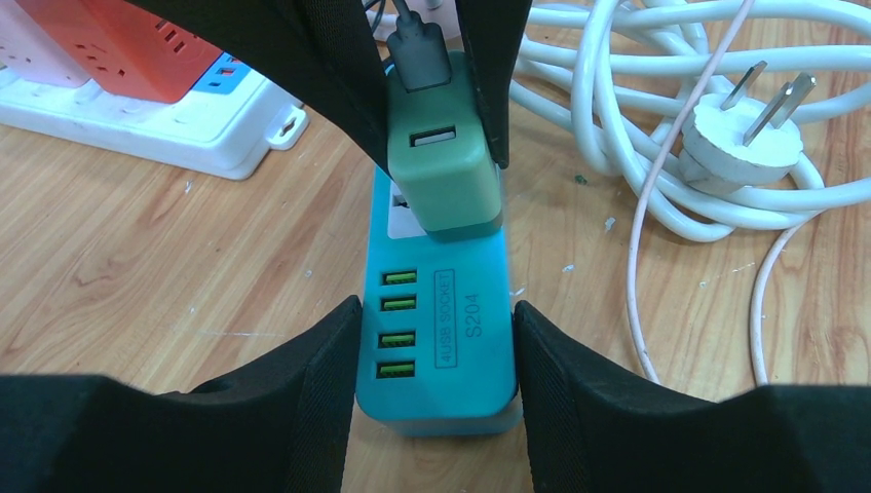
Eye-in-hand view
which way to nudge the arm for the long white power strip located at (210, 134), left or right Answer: Left.
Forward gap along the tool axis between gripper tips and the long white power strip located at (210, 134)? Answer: The long white power strip located at (210, 134): 9.7 cm.
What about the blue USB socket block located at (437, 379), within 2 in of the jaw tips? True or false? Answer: true
